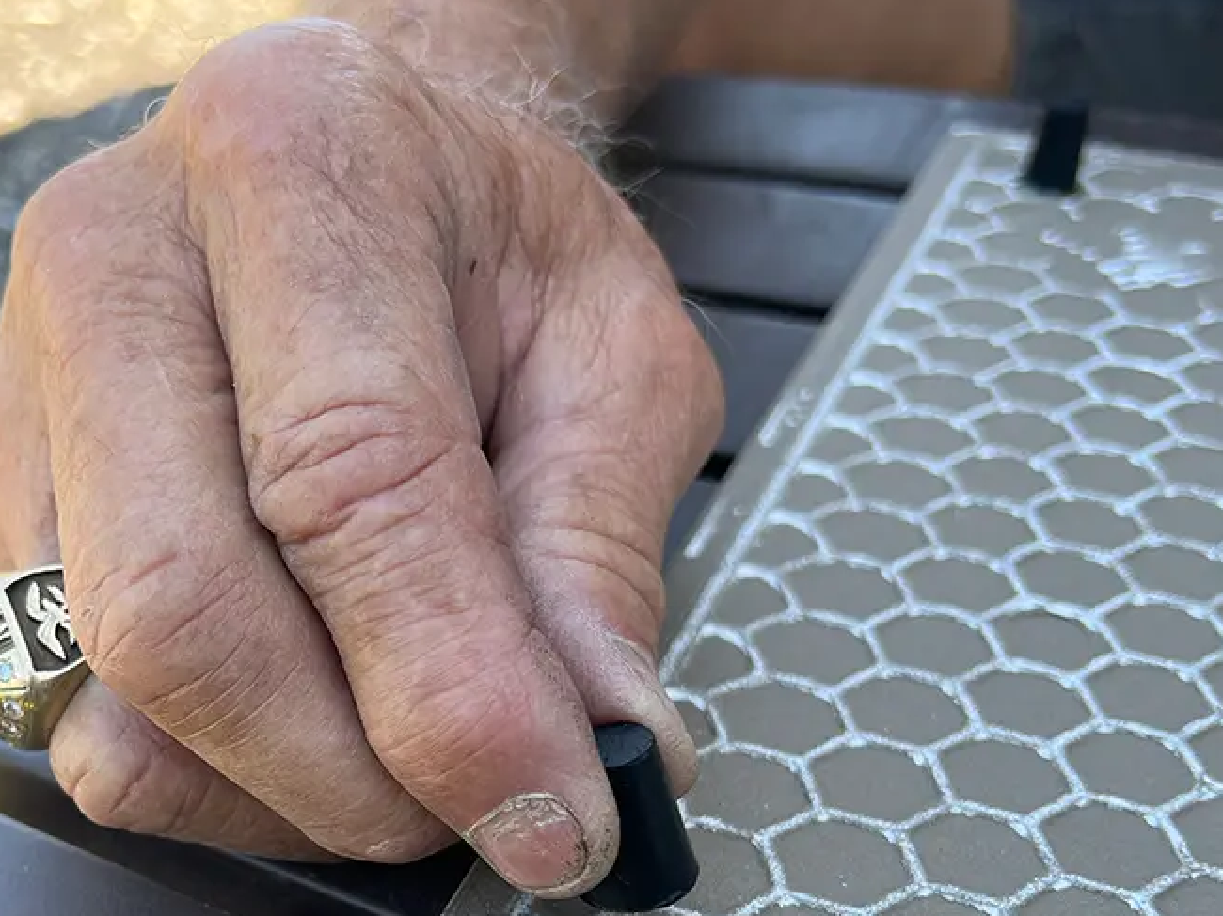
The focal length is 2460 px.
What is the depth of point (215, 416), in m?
0.247
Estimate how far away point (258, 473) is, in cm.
24.0
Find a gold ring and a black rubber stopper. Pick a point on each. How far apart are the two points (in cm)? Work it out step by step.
Gold ring: at (17, 653), depth ≈ 25.2 cm
Black rubber stopper: at (644, 824), depth ≈ 23.1 cm
Gap across the image ≈ 6.4 cm
Depth gap = 25.2 − 23.1 = 2.1 cm
Total distance = √(gap across the image² + depth gap²) = √(6.4² + 2.1²) = 6.7 cm
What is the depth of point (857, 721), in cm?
25.5
